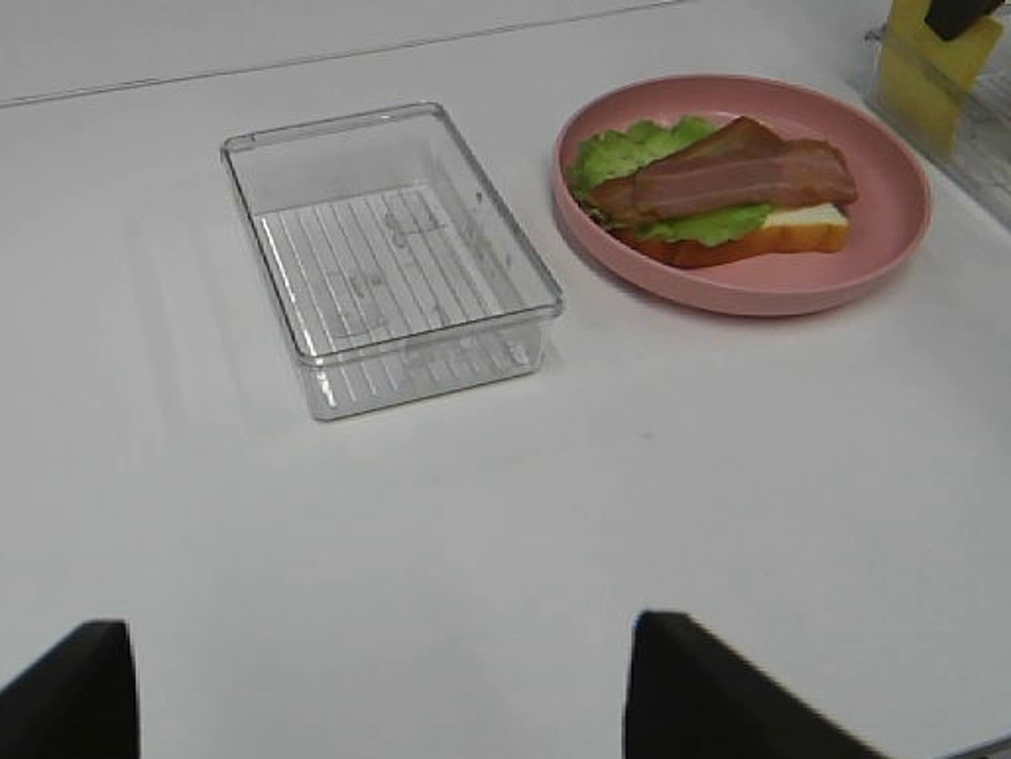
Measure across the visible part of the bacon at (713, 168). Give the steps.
True span ~ 12.7 cm
Edges: (624, 177), (841, 156)
Span in the image = sqrt((841 - 624)**2 + (177 - 156)**2) = 218 px
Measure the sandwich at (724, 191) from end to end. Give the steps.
True span ~ 15.9 cm
Edges: (571, 191), (856, 191)
Span in the image = 856 - 571 = 285 px
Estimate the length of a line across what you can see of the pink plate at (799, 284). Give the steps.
True span ~ 20.3 cm
Edges: (554, 177), (930, 214)
Span in the image = sqrt((930 - 554)**2 + (214 - 177)**2) = 378 px
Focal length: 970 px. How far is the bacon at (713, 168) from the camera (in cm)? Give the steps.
Distance from the camera = focal length * true span / span in the image = 970 * 12.7 / 218 = 56.5 cm
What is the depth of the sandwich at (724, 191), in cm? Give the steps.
Distance from the camera = focal length * true span / span in the image = 970 * 15.9 / 285 = 54.1 cm
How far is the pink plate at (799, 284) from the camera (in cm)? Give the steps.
Distance from the camera = focal length * true span / span in the image = 970 * 20.3 / 378 = 52.1 cm
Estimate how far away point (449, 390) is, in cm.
49.0
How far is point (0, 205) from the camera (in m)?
0.59
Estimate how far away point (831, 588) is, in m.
0.41
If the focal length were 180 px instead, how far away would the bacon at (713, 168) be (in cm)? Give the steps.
Distance from the camera = focal length * true span / span in the image = 180 * 12.7 / 218 = 10.5 cm
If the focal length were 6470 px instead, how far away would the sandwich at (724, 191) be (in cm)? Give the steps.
Distance from the camera = focal length * true span / span in the image = 6470 * 15.9 / 285 = 361.0 cm
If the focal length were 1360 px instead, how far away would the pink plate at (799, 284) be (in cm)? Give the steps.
Distance from the camera = focal length * true span / span in the image = 1360 * 20.3 / 378 = 73.0 cm
